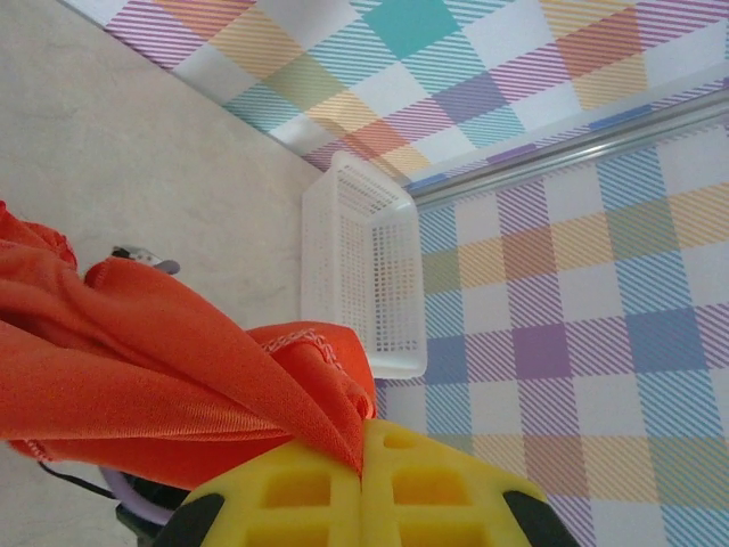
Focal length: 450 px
Give me the depth of the basket at (365, 275). Use m. Round it. Format: JSON
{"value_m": 0.88}
need distance the spot at pixel (564, 141) to the spot at pixel (453, 169)
Use m. Round it. Format: JSON
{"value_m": 0.20}
Measure the straight-line distance from the spot at pixel (587, 497) to the basket at (365, 275). Use m. Round it. Format: JSON
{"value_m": 0.51}
From where this photo was taken, how far away is the spot at pixel (453, 169)? Use m. Round it. Format: JSON
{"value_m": 0.86}
the depth at the spot at pixel (564, 141)? Use m. Round it. Format: JSON
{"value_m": 0.77}
Which lies at the greater depth: the spot at pixel (710, 109) or the spot at pixel (178, 254)? Format: JSON
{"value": "spot at pixel (710, 109)"}
